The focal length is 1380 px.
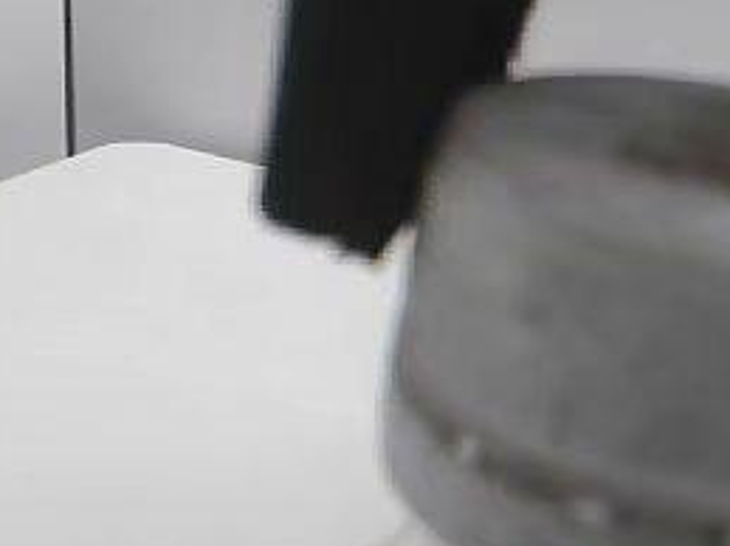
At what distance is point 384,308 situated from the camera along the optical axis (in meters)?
0.567

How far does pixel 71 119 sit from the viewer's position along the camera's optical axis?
0.789m

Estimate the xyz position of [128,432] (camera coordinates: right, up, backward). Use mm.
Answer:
(-76, -52, -458)

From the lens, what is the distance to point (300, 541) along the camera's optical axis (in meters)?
0.403

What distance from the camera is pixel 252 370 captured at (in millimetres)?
506

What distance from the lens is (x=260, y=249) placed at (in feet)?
2.022

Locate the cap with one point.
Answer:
(703,372)

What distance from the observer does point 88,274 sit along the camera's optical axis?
57.7 centimetres

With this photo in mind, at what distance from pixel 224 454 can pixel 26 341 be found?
10.6 centimetres

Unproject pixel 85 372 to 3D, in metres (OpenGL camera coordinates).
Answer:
(-0.096, -0.035, -0.495)

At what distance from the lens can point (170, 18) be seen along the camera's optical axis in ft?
2.412

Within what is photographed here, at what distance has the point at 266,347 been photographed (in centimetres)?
52.4
